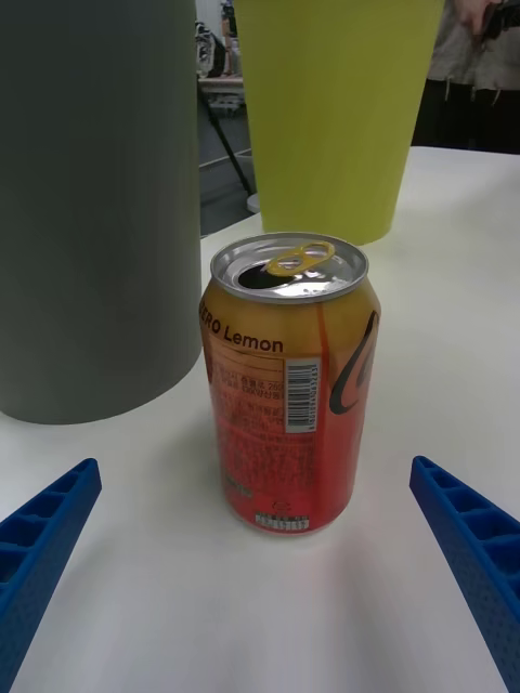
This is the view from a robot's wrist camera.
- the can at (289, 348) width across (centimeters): 6.0
